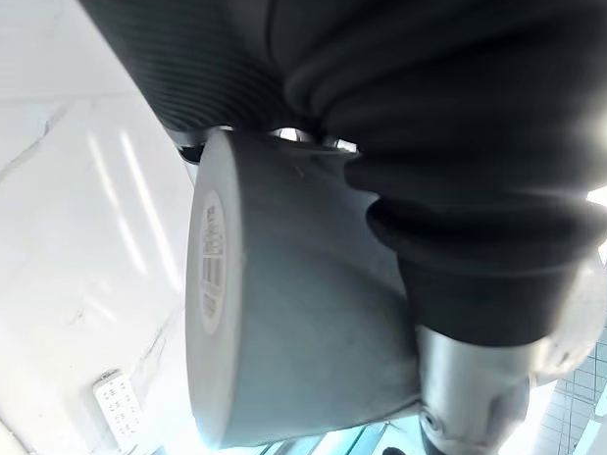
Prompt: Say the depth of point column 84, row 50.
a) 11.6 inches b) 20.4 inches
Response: b

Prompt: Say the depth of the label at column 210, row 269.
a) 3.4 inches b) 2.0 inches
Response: a

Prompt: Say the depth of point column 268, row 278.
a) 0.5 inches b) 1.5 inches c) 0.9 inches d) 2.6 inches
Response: d

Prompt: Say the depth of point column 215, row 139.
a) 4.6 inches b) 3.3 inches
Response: b

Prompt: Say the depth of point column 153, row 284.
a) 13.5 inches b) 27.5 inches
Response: b

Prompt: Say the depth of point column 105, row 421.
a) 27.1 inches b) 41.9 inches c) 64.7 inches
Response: a

